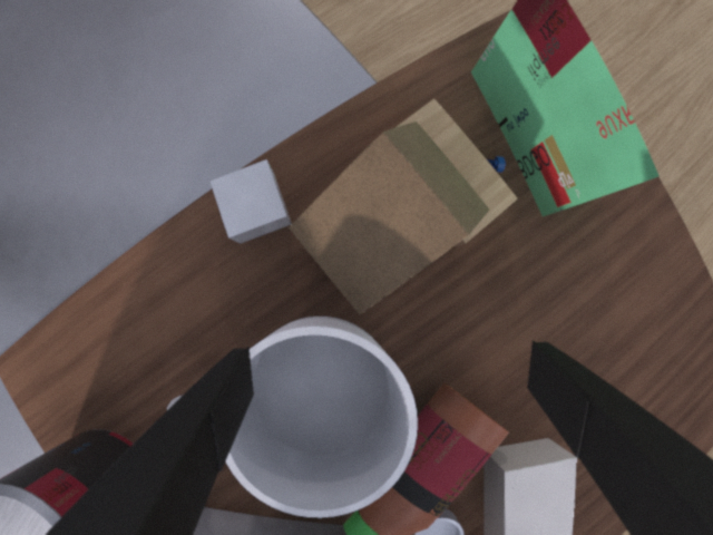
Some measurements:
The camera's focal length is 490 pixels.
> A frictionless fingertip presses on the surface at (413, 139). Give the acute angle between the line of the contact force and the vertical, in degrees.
50
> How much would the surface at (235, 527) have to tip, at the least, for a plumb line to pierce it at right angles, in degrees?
65
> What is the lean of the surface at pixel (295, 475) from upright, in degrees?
0
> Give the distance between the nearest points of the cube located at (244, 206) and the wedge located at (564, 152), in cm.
14
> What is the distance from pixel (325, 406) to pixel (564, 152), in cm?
19
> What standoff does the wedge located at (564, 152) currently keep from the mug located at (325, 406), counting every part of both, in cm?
13
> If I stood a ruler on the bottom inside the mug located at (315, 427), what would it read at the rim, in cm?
8
